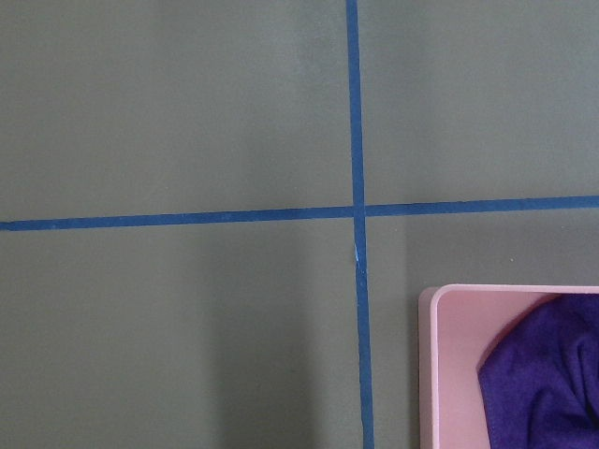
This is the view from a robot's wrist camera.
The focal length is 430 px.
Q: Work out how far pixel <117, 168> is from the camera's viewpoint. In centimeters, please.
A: Pixel <117, 168> sits about 41.1 cm away.
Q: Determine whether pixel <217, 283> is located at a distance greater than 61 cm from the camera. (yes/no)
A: No
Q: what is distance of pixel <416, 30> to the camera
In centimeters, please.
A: Pixel <416, 30> sits about 39.0 cm away.
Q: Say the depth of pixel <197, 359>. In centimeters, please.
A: It's roughly 39.3 cm from the lens.
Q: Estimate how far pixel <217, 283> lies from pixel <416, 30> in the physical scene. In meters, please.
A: About 0.292 m.
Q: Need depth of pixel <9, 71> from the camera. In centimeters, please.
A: Looks like 42.8 cm.
